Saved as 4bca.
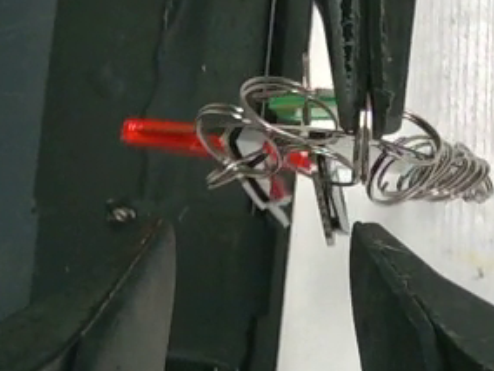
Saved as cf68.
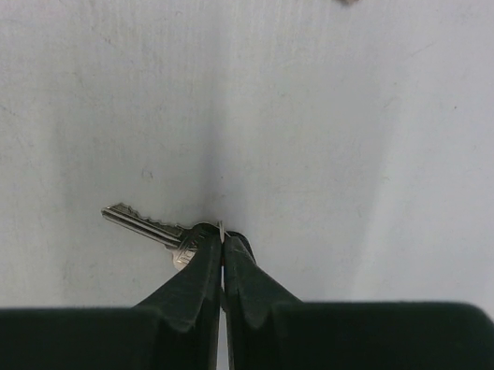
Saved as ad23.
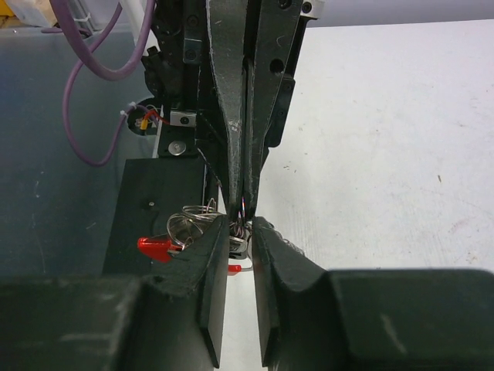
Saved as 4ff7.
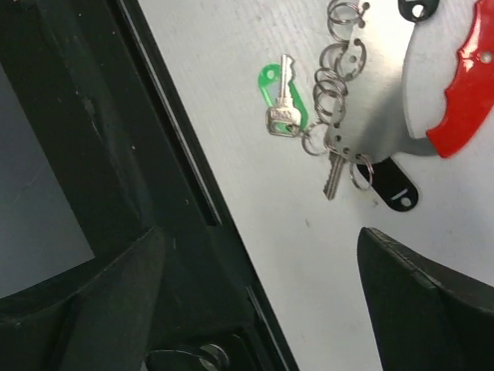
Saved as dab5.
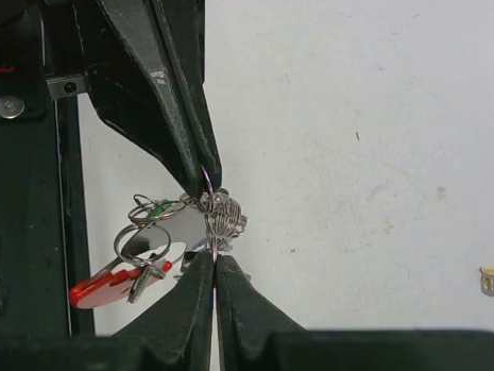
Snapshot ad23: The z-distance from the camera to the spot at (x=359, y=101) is 55.7 cm.
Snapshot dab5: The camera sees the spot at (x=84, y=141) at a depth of 47.3 cm.
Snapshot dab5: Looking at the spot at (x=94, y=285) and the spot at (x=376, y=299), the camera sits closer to the spot at (x=94, y=285).
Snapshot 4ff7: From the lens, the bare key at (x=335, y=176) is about 26.2 cm away.
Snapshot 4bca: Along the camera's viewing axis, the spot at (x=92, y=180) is 41.6 cm out.
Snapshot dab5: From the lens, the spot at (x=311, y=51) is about 60.0 cm away.
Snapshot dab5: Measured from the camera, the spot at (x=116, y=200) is 45.4 cm away.
